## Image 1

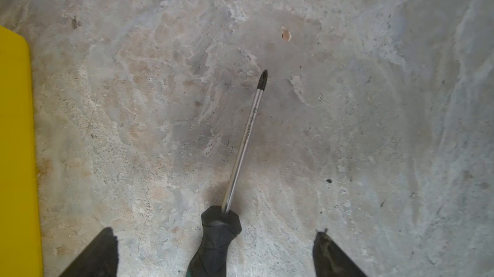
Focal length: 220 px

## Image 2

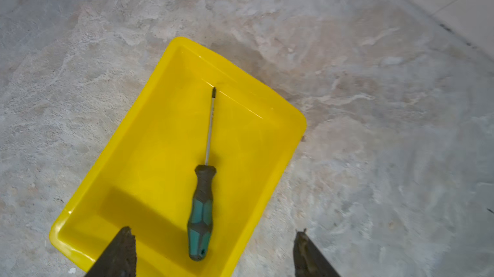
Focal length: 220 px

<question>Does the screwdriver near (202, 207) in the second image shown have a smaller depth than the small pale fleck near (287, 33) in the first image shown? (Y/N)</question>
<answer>N</answer>
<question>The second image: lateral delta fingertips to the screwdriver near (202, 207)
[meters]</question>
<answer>left 0.031</answer>
